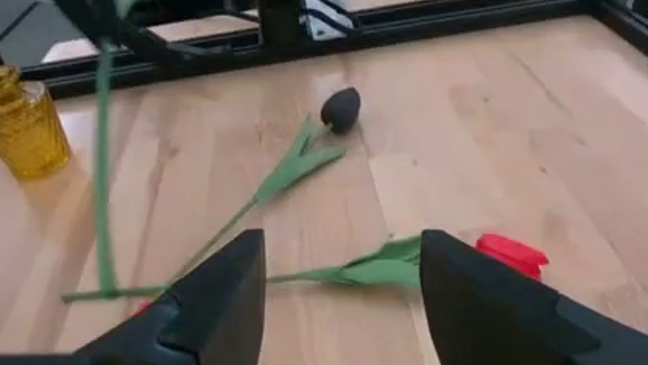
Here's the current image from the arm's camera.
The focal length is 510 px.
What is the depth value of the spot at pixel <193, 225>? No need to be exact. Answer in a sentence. It's about 41 cm away.
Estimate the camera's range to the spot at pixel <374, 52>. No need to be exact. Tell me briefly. 60 cm, roughly.
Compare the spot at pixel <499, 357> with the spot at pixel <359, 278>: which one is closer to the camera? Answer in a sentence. The spot at pixel <499, 357> is the nearer one.
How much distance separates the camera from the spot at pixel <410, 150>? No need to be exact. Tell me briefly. Estimated at 45 cm.
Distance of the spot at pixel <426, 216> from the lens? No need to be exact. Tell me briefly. Somewhere near 38 cm.
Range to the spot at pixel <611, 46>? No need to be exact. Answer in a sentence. Its depth is about 54 cm.
